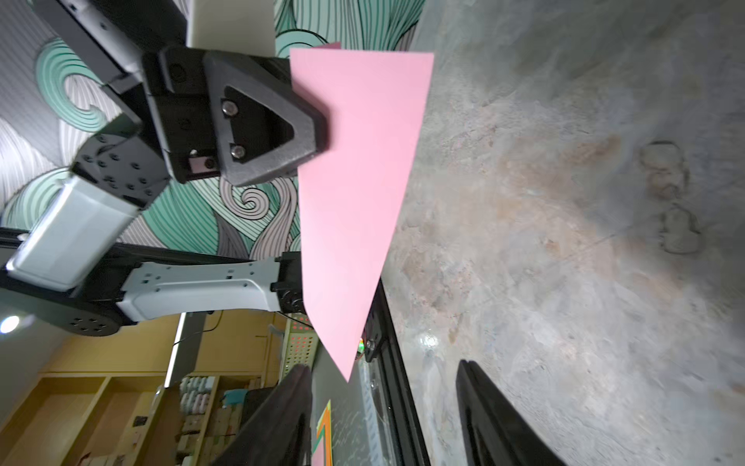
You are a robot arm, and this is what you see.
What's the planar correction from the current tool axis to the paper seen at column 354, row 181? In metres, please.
0.011 m to the left / 0.057 m up
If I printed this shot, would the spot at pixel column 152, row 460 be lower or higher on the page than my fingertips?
lower
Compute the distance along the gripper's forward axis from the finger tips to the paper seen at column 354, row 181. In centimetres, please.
4.1 cm
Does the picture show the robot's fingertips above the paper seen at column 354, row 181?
no
